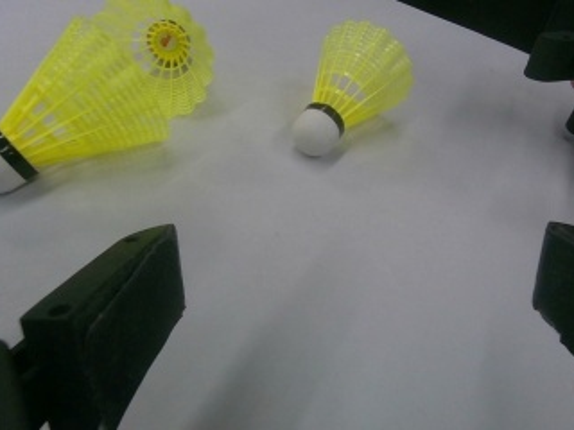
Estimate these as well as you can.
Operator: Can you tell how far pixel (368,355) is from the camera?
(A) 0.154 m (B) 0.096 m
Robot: A
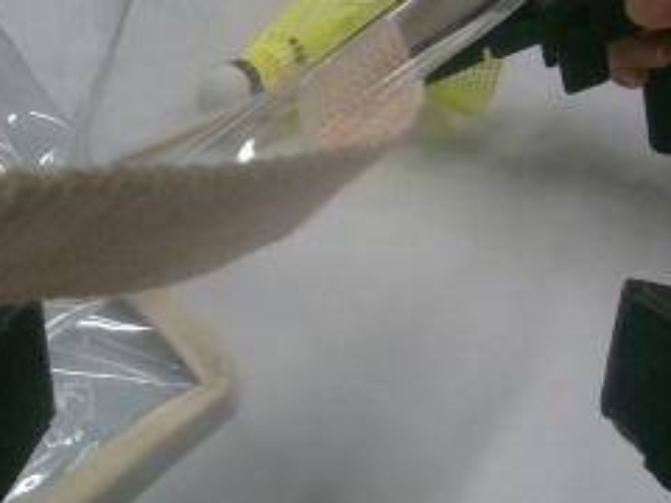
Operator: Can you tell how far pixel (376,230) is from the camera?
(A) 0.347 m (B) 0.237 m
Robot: B
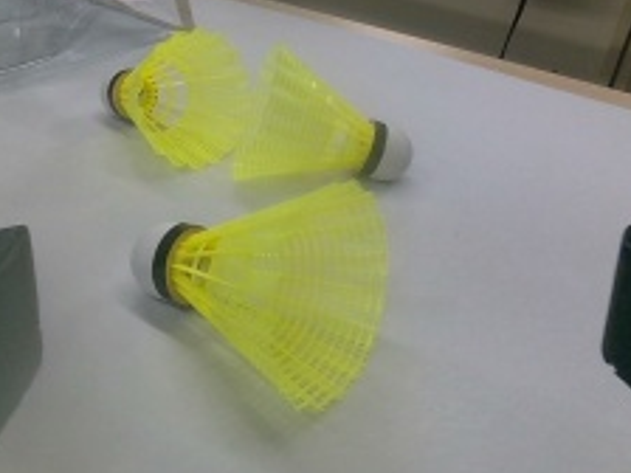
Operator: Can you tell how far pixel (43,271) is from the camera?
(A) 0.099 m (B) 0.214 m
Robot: B
